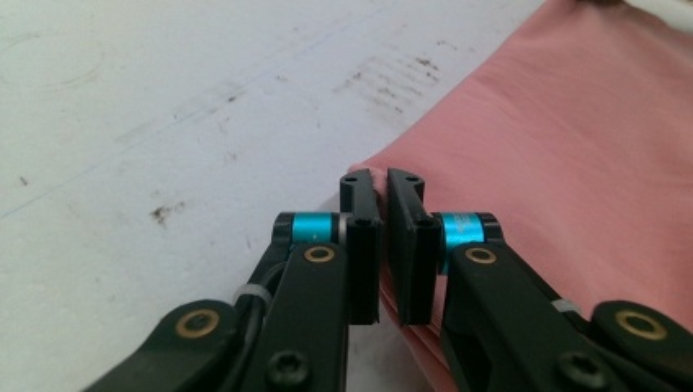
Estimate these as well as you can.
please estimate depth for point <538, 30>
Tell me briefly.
The distance between the lens and point <538, 30> is 263 millimeters.
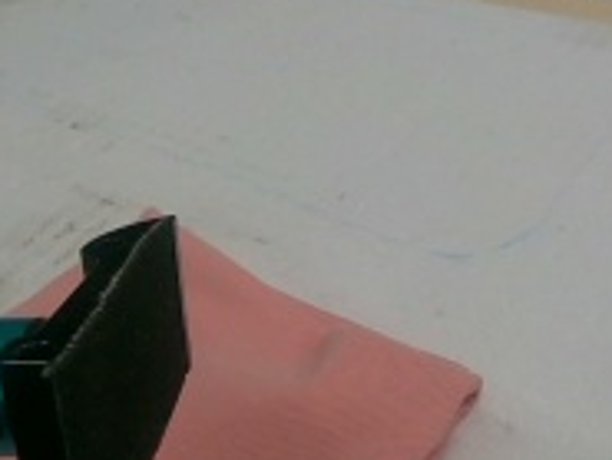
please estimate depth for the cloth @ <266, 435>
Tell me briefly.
The distance between the lens and the cloth @ <266, 435> is 206 millimeters.
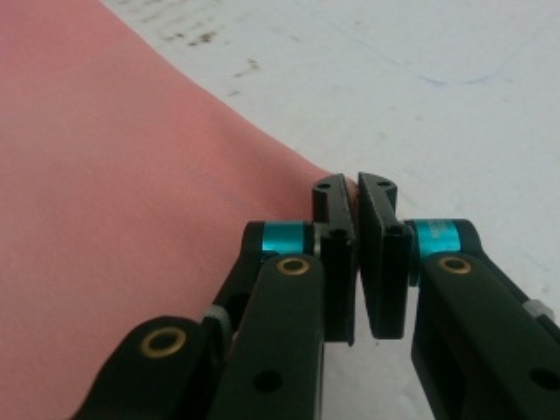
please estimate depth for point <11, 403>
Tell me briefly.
The distance between the lens and point <11, 403> is 93 millimeters.
